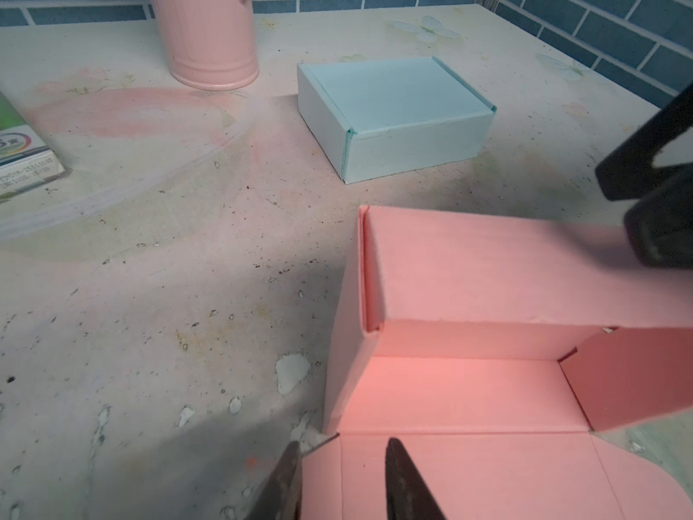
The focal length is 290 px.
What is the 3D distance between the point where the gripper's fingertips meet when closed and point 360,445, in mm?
59

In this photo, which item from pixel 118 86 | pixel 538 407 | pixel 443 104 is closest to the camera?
pixel 538 407

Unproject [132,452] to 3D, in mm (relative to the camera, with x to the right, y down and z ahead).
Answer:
(-100, 84, 128)

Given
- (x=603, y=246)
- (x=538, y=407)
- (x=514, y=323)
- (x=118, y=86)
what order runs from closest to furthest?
(x=514, y=323), (x=603, y=246), (x=538, y=407), (x=118, y=86)

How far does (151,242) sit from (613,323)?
0.777 ft

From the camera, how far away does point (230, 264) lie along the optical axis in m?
0.194

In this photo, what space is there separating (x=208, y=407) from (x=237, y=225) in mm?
118

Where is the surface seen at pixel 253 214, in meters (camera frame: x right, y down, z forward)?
(-0.071, -0.031, 0.223)

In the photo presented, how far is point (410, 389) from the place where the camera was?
0.160m

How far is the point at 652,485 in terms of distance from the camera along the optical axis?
15.0 centimetres

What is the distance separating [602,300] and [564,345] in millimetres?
105

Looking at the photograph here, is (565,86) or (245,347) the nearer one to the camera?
(245,347)

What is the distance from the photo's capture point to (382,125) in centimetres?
23.7

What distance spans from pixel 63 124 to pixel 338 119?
23.3 centimetres

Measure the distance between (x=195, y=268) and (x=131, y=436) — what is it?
92 mm

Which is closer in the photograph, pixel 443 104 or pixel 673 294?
pixel 673 294

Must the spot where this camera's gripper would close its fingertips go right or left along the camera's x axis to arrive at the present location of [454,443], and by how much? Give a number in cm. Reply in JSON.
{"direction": "right", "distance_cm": 5.8}

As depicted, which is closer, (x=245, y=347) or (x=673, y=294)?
(x=673, y=294)

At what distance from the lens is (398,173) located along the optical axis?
0.903 feet

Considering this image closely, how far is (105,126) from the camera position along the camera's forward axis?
0.258m

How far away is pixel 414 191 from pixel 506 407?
0.171m

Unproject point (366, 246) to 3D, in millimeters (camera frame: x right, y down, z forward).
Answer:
(6, -3, 90)

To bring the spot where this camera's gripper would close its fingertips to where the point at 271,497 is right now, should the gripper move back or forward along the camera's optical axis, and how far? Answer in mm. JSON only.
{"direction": "back", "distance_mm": 24}

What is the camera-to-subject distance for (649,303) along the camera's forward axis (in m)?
0.087

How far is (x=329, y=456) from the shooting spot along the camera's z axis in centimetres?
13.6

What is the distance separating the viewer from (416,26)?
509 millimetres

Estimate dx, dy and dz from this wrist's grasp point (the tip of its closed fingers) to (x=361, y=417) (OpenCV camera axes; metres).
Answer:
(0.010, 0.019, 0.058)
